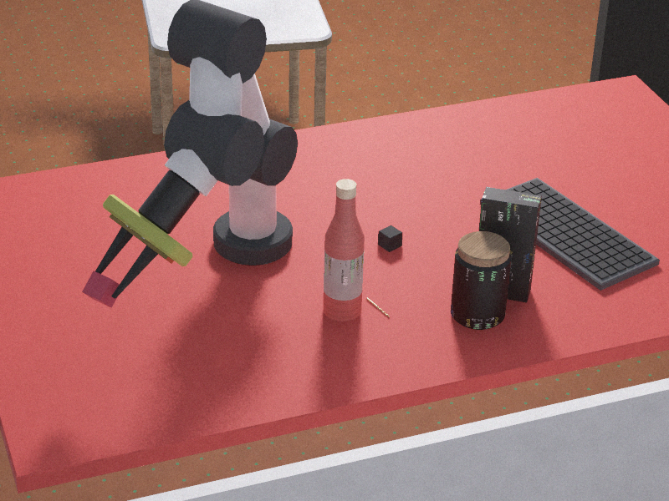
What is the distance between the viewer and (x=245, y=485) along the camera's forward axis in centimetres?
180.9

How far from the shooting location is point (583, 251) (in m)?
2.551

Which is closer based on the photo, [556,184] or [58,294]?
[58,294]

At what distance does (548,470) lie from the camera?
1.978 meters

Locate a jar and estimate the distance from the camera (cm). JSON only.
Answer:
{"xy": [481, 280], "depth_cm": 233.9}

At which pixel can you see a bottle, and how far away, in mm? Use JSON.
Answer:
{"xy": [344, 257], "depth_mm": 2341}

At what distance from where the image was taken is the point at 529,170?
2787 mm

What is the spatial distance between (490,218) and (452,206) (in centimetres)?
29.6

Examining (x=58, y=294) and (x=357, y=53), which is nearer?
(x=58, y=294)

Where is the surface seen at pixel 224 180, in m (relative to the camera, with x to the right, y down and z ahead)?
(-0.157, -0.100, 2.236)

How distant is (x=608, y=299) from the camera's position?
2.473m

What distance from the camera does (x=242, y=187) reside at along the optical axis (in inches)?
97.37

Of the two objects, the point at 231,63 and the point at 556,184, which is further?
the point at 556,184

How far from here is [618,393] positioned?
196.2 centimetres

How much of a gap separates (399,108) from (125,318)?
7.092ft

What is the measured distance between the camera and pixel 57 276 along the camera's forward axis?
248.8cm

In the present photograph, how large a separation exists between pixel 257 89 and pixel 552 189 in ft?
2.030

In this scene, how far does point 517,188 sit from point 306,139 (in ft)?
1.340

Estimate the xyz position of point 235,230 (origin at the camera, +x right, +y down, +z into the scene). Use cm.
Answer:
(-16.0, -3.3, 253.0)
